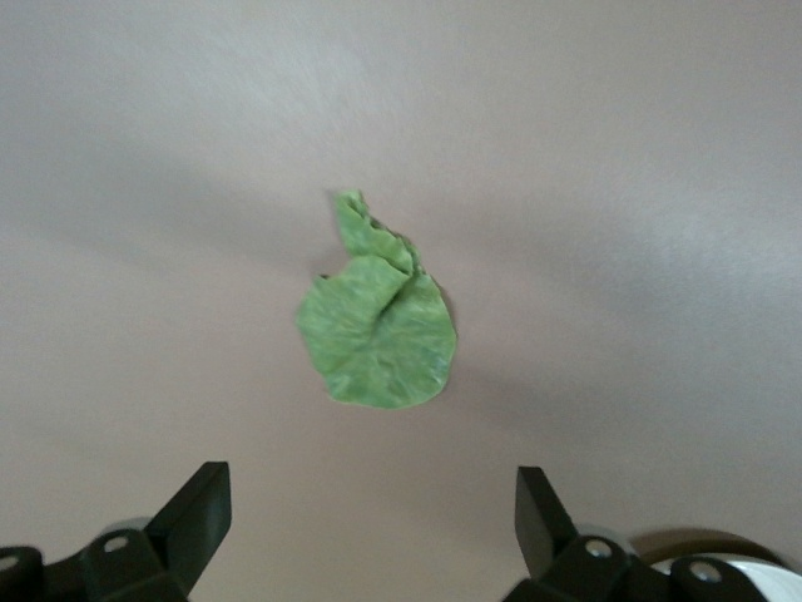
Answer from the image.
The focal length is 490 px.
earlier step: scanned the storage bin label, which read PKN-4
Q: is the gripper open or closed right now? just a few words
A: it's open
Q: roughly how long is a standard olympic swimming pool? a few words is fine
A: 50 metres
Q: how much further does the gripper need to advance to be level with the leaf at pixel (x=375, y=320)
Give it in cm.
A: 15.9 cm
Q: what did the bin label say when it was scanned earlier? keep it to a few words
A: PKN-4
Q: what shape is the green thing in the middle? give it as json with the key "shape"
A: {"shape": "roundish with a narrow, folded top"}
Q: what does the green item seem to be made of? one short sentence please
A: it looks like leafy plant material, or an imitation of it.
